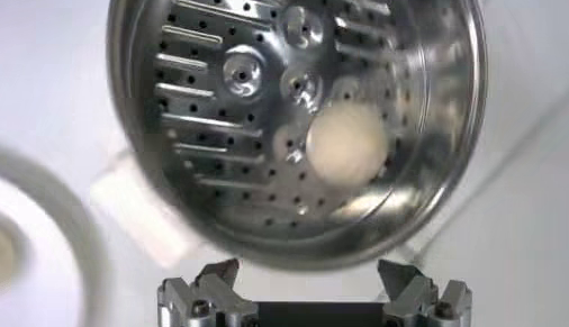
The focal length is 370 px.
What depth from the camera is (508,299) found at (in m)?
0.61

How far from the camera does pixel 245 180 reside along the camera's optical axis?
33.0 cm

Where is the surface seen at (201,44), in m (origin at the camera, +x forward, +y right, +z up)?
(0.318, -0.070, 0.101)

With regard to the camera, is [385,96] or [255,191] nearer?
[255,191]

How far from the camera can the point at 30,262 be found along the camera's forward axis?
1.307ft

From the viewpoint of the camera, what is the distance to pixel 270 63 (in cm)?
33.5

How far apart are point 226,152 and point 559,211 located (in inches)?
25.29

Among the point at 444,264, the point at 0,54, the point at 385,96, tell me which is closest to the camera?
the point at 385,96

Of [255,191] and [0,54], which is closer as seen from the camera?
[255,191]

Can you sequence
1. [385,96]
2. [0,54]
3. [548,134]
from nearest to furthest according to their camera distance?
1. [385,96]
2. [0,54]
3. [548,134]

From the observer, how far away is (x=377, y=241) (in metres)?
0.30

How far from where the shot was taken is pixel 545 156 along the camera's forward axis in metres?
0.63

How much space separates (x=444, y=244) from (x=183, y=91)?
46.3 centimetres

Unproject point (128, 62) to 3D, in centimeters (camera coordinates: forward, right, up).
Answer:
(24.1, -10.0, 6.5)

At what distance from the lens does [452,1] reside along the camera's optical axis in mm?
325

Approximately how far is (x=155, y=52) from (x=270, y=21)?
0.10 meters

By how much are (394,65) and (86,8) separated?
1.135ft

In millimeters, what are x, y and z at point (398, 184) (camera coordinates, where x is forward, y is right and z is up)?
(351, 110, -21)

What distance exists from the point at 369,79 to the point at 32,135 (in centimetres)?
36.7

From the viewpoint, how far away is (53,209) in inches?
16.29

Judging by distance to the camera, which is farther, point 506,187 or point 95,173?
point 506,187

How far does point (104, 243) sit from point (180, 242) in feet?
0.73

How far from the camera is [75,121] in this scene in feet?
1.38
